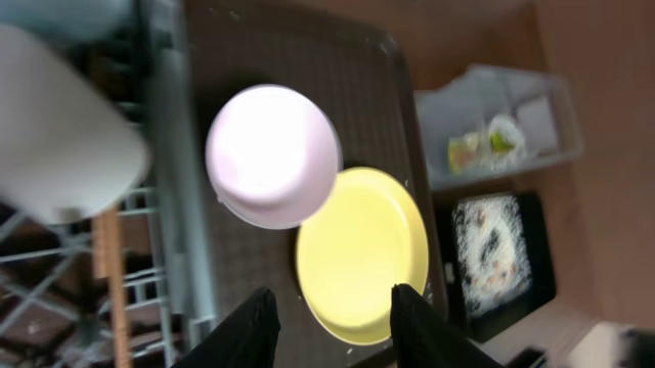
> Between the white cup near <74, 153> and the white bowl near <271, 148>, how far is it?
173 mm
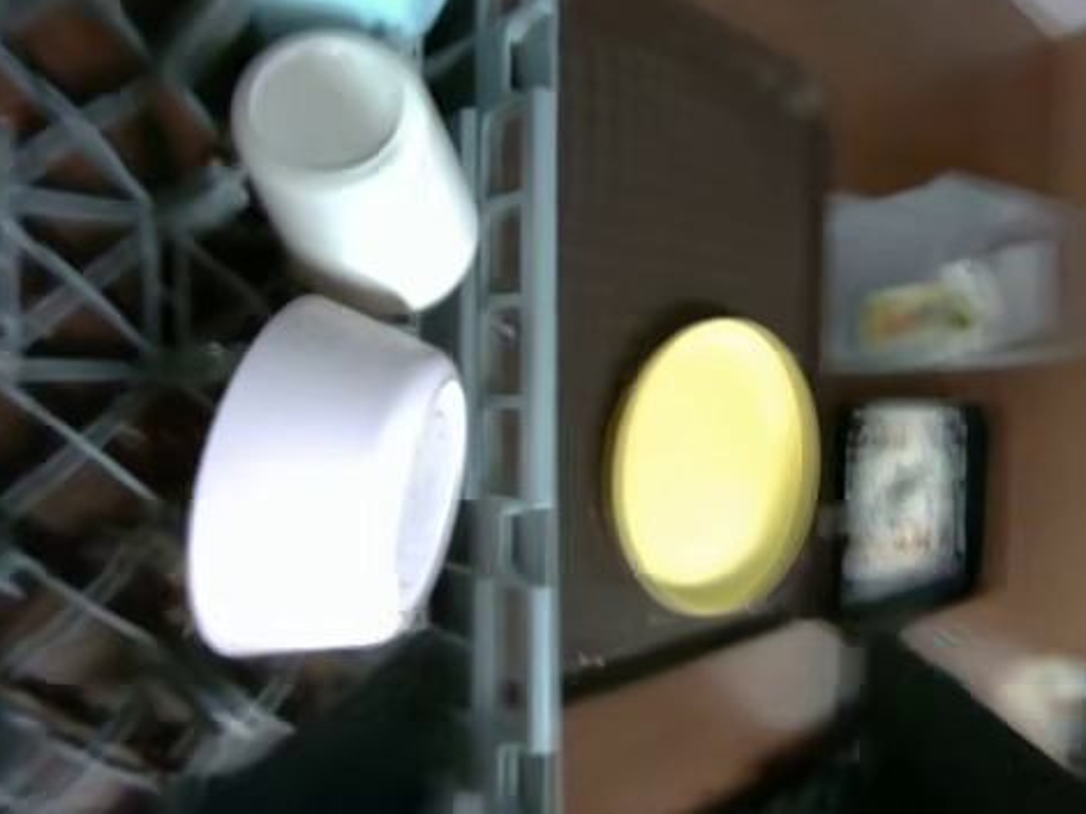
> Between the white cup near <338, 121> and the yellow plate near <712, 477>, how far is it?
333 mm
